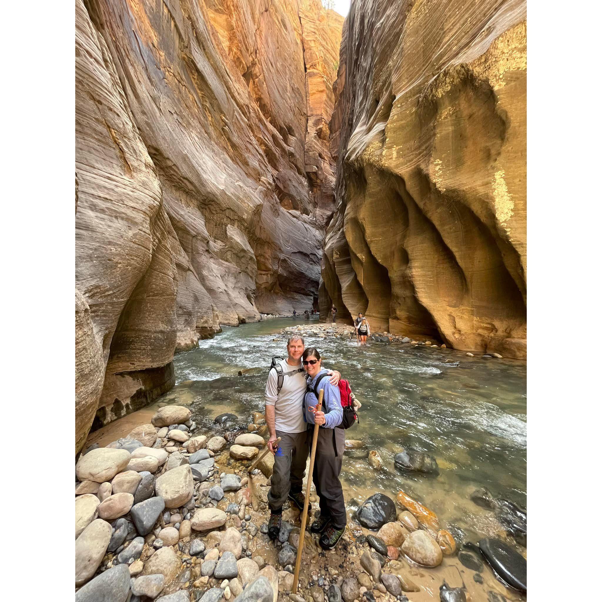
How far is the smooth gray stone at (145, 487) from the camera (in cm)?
221.5
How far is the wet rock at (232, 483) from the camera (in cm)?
257.6
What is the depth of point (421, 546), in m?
1.978
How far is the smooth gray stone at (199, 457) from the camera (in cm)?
300.6
